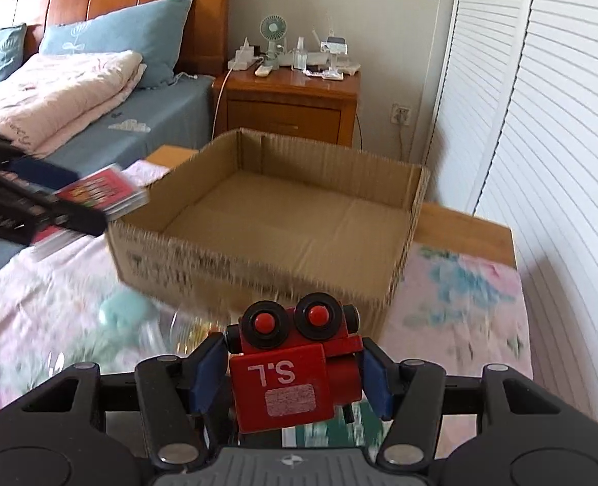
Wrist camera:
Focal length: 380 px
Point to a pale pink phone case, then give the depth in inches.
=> I can't spot any pale pink phone case.
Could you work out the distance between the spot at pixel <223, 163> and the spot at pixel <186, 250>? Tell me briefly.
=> Straight line: 8.2 inches.
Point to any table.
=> <464, 223>
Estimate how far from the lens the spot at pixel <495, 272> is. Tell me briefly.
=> Roughly 14.2 inches from the viewpoint.
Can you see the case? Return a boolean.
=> True
